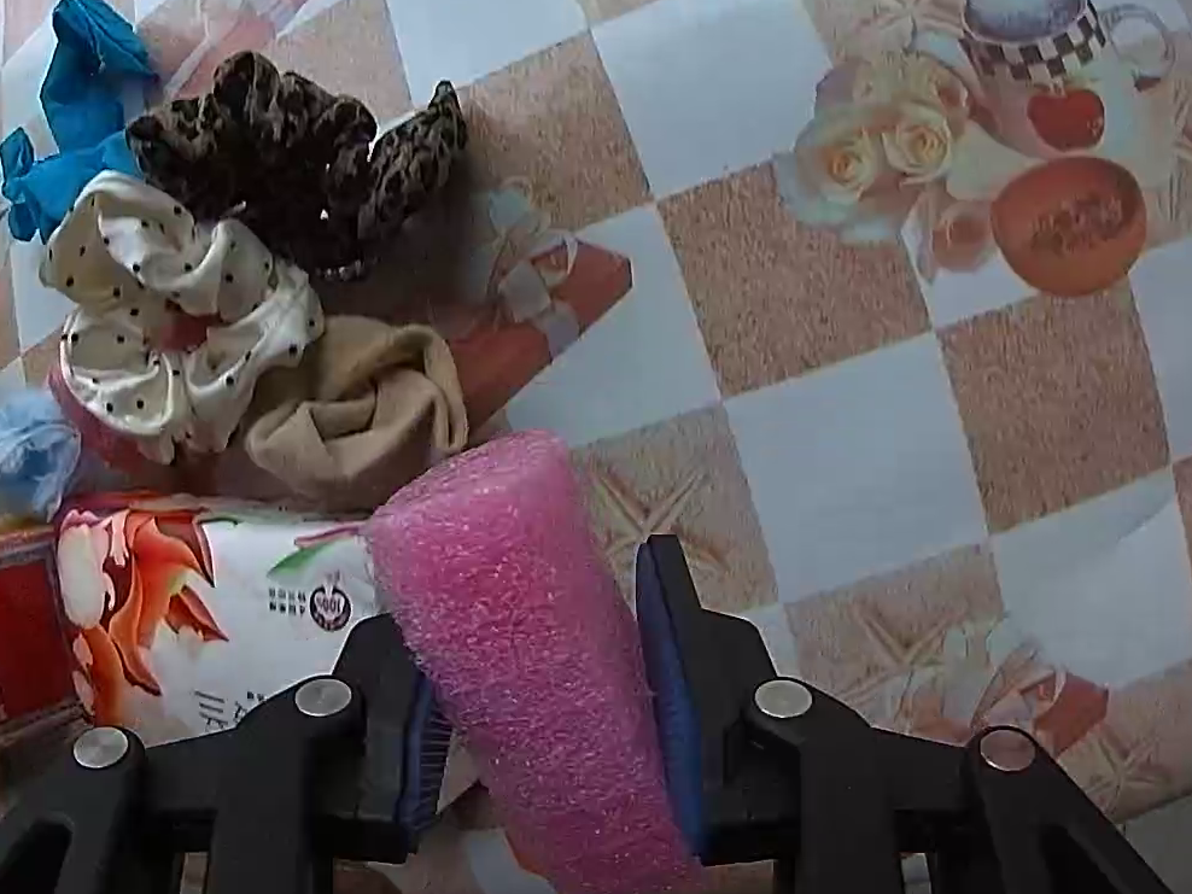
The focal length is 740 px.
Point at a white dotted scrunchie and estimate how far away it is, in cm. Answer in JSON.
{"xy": [186, 314], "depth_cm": 19.4}
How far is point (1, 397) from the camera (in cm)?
33.6
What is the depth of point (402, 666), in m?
0.085
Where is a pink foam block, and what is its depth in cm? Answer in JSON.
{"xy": [536, 652], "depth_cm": 8.2}
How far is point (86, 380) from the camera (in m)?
0.177
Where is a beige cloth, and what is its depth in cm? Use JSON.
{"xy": [355, 422], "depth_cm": 19.8}
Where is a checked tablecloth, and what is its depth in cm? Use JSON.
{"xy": [789, 24], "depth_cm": 20.4}
